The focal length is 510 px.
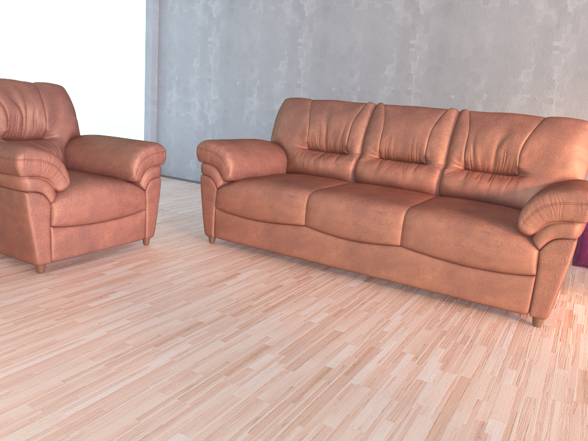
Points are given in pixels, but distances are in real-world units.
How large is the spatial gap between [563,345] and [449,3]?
2.83 m

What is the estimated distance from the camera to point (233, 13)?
194 inches

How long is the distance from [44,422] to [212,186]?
1.92 m

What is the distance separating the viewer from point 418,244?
8.31 ft

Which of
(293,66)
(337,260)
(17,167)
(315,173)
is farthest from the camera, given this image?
(293,66)

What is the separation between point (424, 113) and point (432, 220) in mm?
1009

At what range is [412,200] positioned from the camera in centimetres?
279

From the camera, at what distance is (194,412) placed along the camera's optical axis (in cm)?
151

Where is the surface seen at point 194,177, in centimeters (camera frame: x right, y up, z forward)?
(-107, 46, 550)

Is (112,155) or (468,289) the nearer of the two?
(468,289)

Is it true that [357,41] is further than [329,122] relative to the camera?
Yes

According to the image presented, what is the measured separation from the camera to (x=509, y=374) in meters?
1.89

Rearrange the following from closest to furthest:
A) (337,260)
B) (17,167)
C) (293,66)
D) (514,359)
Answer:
(514,359) → (17,167) → (337,260) → (293,66)

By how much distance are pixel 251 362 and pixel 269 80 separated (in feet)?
11.6

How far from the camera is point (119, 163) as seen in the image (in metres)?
2.92

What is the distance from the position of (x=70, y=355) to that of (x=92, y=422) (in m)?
0.42

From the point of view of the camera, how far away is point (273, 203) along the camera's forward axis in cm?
292

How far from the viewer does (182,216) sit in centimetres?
392

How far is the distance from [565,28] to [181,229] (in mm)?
3036

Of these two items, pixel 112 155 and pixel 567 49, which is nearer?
pixel 112 155

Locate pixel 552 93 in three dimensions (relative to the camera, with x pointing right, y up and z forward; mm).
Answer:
(1862, 913, 3674)

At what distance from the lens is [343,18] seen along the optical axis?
4383 millimetres

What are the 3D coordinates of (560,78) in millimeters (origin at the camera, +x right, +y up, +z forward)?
(1899, 1010, 3634)
